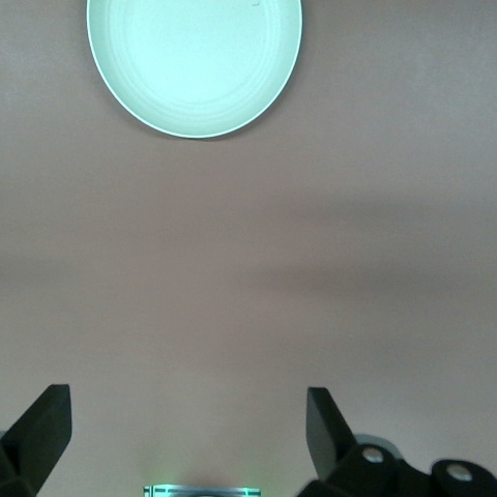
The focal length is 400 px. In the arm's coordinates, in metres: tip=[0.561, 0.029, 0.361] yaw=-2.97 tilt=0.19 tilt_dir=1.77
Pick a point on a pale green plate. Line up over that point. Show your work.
Pale green plate: pixel (197, 67)
Going straight down, the gripper lands at: (205, 212)
Error right in the image ≈ -0.005 m
Error up in the image ≈ 0.167 m
Image right, in the arm's axes = (cos(yaw), sin(yaw)) = (cos(-2.97), sin(-2.97)) = (-0.985, -0.171)
Image up, in the arm's axes = (-sin(yaw), cos(yaw)) = (0.171, -0.985)
Move = error right × image right + error up × image up = -0.005 × (-0.985, -0.171) + 0.167 × (0.171, -0.985) = (0.033, -0.164) m
Target = tip + move = (0.561, 0.029) + (0.033, -0.164) = (0.594, -0.135) m
Length of the move = √(0.033² + (-0.164)²) = 0.167 m
Already lined up (within 0.02 m)? 0.167 ≥ 0.02, so no
